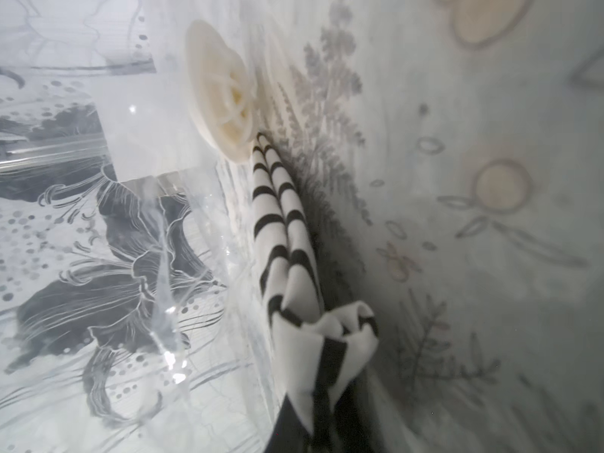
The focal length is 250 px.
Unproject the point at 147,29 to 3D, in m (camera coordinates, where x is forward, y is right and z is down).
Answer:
(0.429, -0.250, -0.299)

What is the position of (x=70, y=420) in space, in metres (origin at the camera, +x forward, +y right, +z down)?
(0.565, -0.487, 0.382)

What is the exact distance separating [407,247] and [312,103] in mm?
54

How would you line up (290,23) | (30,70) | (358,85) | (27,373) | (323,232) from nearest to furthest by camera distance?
(358,85) → (290,23) → (323,232) → (30,70) → (27,373)

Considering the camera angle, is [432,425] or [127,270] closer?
[432,425]

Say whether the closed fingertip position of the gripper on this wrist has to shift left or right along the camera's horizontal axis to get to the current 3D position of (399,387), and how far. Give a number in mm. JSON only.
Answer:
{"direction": "right", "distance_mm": 27}

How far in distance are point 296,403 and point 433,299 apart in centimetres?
4.1

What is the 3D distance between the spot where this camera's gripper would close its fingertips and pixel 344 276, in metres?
0.034

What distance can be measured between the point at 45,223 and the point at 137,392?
0.411m

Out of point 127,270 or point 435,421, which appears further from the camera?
point 127,270

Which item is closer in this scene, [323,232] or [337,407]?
[337,407]

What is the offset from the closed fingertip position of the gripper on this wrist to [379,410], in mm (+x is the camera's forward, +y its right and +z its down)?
(10, 26, 21)

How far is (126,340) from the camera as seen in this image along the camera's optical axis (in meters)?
0.614

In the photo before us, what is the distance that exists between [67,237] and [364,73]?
77.8cm

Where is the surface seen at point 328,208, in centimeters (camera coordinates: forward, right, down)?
(9.6, 1.0, -0.6)

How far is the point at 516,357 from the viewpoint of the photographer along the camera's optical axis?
0.143 feet

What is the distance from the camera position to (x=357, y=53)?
0.195 ft

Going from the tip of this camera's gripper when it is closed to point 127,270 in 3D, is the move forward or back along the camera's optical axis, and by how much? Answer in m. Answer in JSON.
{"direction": "forward", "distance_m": 0.540}

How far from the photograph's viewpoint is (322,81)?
0.076 m

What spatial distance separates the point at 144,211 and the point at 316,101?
706 millimetres

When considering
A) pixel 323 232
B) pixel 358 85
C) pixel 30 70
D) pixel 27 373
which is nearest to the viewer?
pixel 358 85

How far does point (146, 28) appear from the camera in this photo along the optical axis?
1.418 feet

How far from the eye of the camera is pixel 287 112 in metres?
0.105

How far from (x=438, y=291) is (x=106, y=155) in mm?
811

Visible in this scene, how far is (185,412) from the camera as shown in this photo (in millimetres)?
628

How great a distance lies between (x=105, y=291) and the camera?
61.6 centimetres

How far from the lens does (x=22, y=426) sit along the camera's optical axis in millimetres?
542
